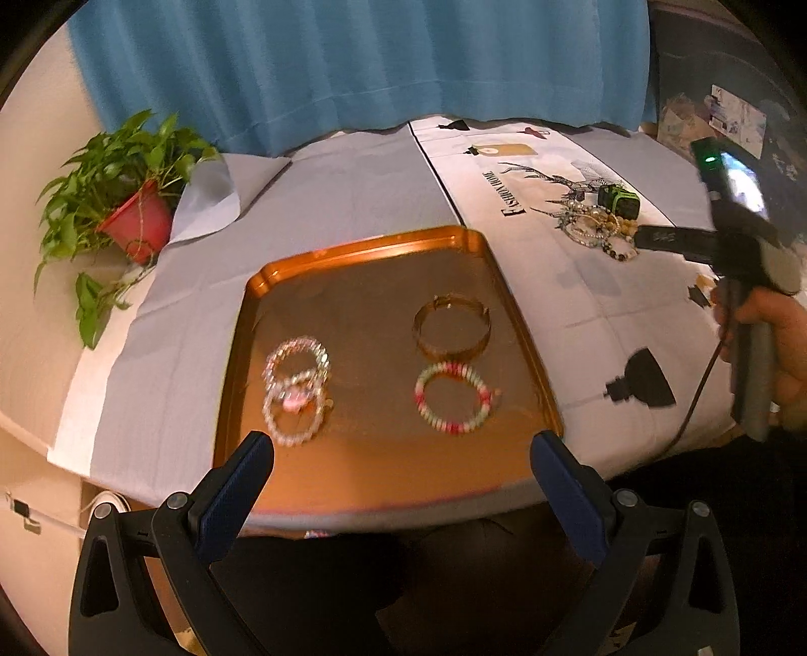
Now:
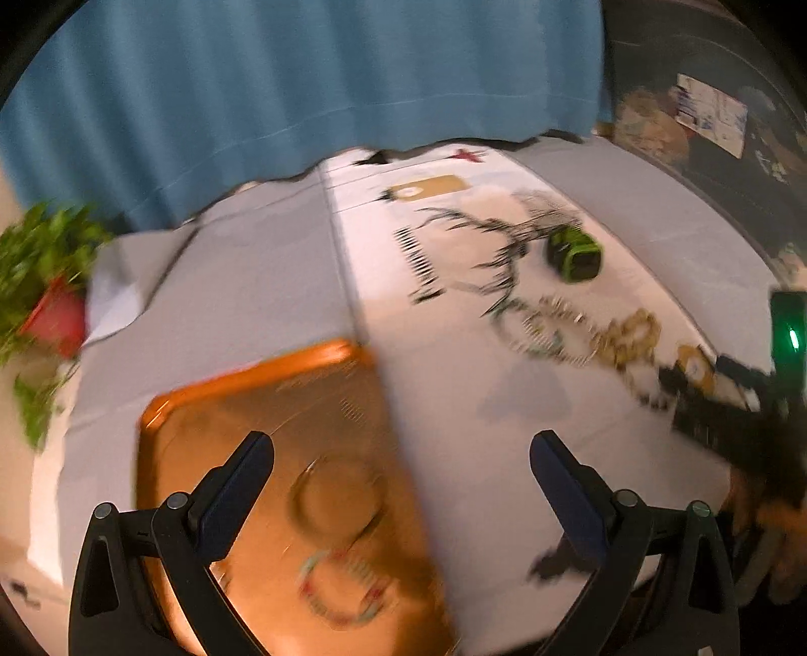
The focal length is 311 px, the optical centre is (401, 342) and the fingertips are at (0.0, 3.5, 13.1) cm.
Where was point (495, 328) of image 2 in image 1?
[564, 236]
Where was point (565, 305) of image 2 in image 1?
[613, 229]
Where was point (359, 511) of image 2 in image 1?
[472, 334]
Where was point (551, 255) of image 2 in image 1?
[601, 201]
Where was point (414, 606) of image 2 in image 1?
[519, 412]
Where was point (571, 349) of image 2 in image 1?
[618, 253]
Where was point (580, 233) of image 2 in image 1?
[624, 189]
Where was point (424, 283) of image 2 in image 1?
[509, 206]
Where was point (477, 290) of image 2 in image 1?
[549, 215]
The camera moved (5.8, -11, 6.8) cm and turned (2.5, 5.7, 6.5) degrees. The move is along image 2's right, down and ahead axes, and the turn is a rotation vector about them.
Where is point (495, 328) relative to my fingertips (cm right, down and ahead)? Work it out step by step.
In image 1: (564, 236)
Lens distortion: too large to triangulate
Depth ≈ 24.8 cm
Right of the camera ≈ 7.8 cm
Down from the camera ≈ -1.2 cm
From the fingertips = (right, down, depth) − fingertips = (7.8, -1.2, 24.8) − (0.0, 3.5, 13.1) = (7.8, -4.7, 11.7) cm
Between the fingers? no
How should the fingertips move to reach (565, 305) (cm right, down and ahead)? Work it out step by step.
In image 1: (613, 229)
Lens distortion: too large to triangulate
Depth ≈ 25.1 cm
Right of the camera ≈ 14.7 cm
Down from the camera ≈ -3.3 cm
From the fingertips = (right, down, depth) − fingertips = (14.7, -3.3, 25.1) − (0.0, 3.5, 13.1) = (14.7, -6.8, 12.0) cm
Between the fingers? no
